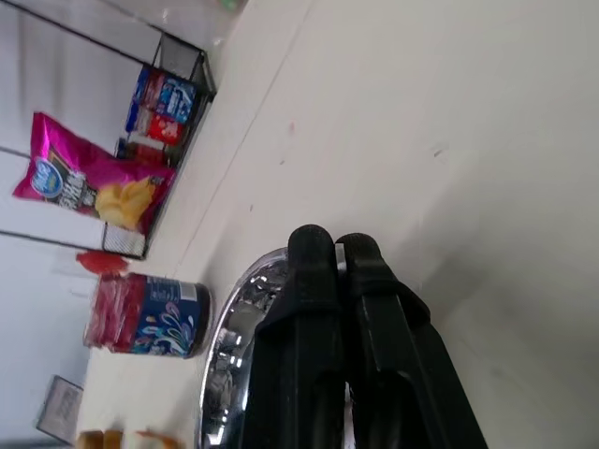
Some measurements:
The depth of the point at (569, 331) is 0.08 m.
In camera coordinates, the point at (58, 385) has a depth of 1.03 m.
From the lens, the point at (218, 294) is about 0.28 m away.
